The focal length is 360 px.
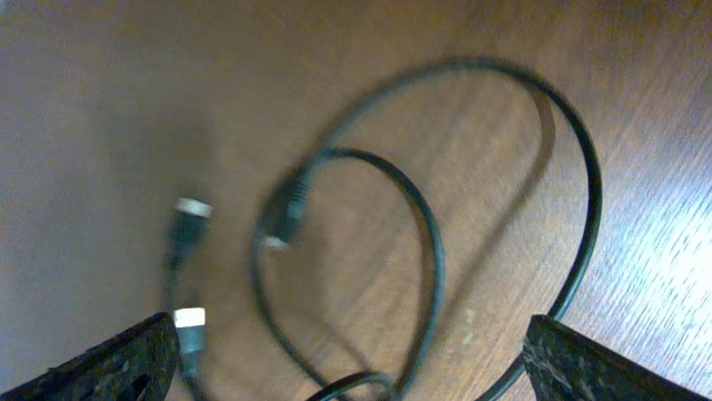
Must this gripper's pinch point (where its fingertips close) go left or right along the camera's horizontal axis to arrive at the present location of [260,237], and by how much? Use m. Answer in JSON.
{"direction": "left", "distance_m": 0.060}

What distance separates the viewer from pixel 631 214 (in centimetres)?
18.5

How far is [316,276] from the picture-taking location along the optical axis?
22.8 centimetres

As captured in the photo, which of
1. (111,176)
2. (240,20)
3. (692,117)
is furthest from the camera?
(111,176)

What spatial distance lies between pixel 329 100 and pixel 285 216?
7.9 centimetres

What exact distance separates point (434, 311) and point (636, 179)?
12.7 cm

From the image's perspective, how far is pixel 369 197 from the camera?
0.722ft

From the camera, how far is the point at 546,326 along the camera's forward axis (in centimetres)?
8.5

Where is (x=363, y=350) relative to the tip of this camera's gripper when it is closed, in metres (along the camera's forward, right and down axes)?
(0.124, 0.007, 0.057)

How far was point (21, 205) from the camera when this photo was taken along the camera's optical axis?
11.60 inches

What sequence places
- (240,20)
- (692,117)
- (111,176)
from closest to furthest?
(692,117) < (240,20) < (111,176)

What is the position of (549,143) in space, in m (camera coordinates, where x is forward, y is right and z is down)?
(0.195, 0.107, -0.030)

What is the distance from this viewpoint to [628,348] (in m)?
0.184

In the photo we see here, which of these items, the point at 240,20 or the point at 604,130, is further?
the point at 240,20

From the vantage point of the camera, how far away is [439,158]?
21.0 cm

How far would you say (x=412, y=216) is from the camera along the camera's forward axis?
0.700ft

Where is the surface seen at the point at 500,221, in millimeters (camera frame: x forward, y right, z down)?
(201, 82, 12)

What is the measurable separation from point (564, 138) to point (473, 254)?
0.260 feet

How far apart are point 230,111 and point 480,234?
179 mm

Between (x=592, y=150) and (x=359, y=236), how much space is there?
135mm

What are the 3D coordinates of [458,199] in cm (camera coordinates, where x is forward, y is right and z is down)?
(20.7, 6.1, 0.0)

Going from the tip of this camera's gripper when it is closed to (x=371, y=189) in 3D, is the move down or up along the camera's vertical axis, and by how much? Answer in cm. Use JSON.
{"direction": "up", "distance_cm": 4.0}

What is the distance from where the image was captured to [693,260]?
0.178 metres

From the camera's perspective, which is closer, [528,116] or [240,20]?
[528,116]

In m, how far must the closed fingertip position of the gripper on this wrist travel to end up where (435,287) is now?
0.125

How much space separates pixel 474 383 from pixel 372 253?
0.093 meters
